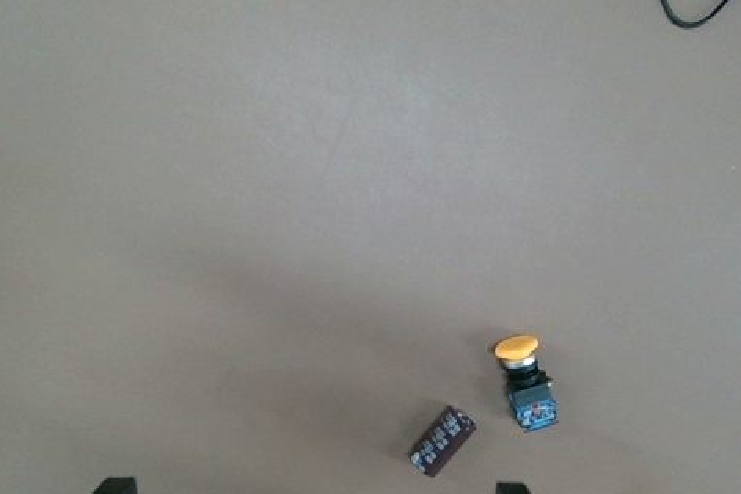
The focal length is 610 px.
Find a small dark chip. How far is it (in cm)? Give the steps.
Pixel: (440, 443)
Edges: (417, 469), (464, 414)
Size in the image = √((464 - 417)² + (469 - 414)²) = 72 px
Physical size ≈ 6.5 cm
Depth = focal length · physical size / size in the image = 610 · 6.5 / 72 = 55.1 cm
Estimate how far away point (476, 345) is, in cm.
55.6
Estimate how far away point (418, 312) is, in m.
0.553
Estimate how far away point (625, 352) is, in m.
0.554
